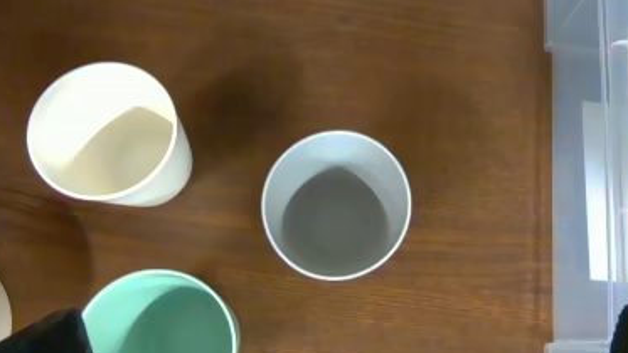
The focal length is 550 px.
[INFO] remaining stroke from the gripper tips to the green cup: 176 millimetres
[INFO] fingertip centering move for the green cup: left by 119 millimetres and down by 180 millimetres
